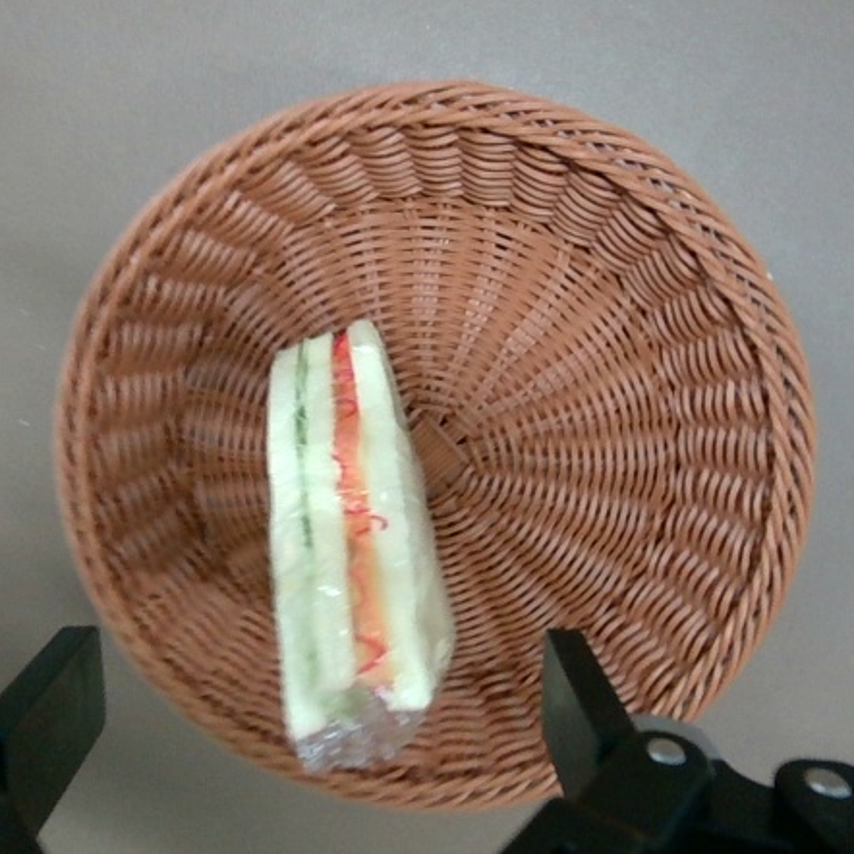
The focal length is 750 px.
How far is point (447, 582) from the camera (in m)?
0.34
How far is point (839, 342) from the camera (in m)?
0.32
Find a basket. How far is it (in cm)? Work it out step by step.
Position in the image: (611, 313)
Edge pixels: (108, 622), (760, 265)
Apparent size = sqrt((760 - 108)**2 + (622 - 265)**2) = 743 px
True size ~ 29.0 cm
Depth = focal length * true size / apparent size = 750 * 29.0 / 743 = 29.3 cm
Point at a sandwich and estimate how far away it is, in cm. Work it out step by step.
Position in the image: (341, 526)
Edge pixels: (336, 333), (377, 760)
Apparent size = sqrt((377 - 336)**2 + (760 - 333)**2) = 429 px
True size ~ 15.5 cm
Depth = focal length * true size / apparent size = 750 * 15.5 / 429 = 27.1 cm
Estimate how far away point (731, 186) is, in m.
0.31
